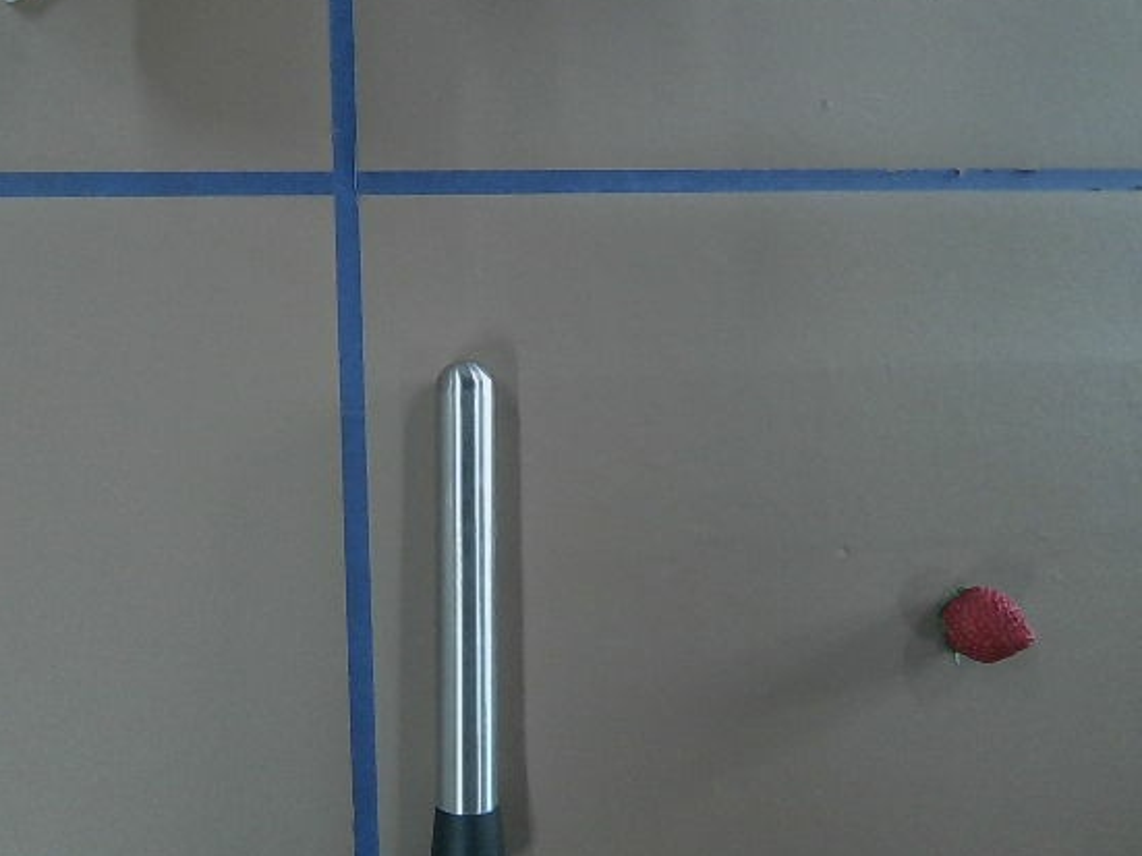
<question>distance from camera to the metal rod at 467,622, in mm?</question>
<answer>374</answer>
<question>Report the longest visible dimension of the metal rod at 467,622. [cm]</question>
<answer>17.2</answer>
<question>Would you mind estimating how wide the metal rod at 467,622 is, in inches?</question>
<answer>0.8</answer>
